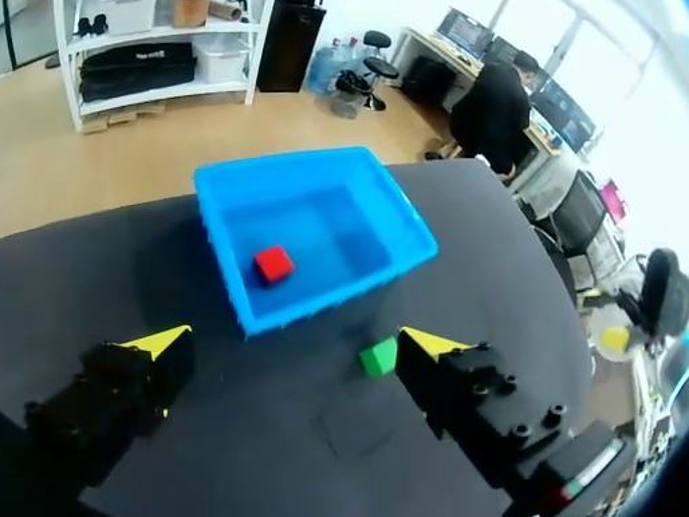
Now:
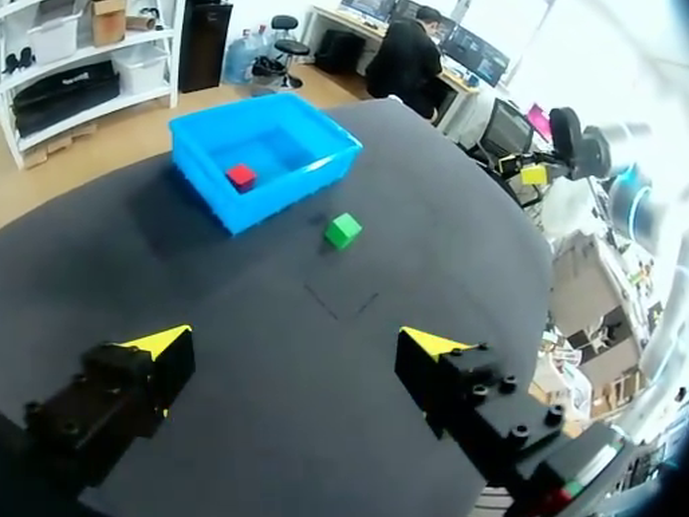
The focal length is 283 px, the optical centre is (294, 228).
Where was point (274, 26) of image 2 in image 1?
[366, 41]
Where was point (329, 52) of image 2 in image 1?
[417, 79]
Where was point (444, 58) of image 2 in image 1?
[532, 111]
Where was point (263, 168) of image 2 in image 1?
[307, 251]
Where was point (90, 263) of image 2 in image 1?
[81, 320]
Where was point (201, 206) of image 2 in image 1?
[219, 286]
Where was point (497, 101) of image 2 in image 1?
[578, 172]
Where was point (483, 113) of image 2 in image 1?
[560, 178]
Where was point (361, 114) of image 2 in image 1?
[443, 179]
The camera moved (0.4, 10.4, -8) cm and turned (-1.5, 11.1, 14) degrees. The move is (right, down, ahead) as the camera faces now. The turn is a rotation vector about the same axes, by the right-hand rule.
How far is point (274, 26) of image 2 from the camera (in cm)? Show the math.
In image 1: (366, 41)
Lens distortion: too large to triangulate
Depth by eye: about 185.7 cm
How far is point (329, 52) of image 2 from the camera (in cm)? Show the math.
In image 1: (417, 79)
Lens distortion: too large to triangulate
Depth by eye: about 245.4 cm
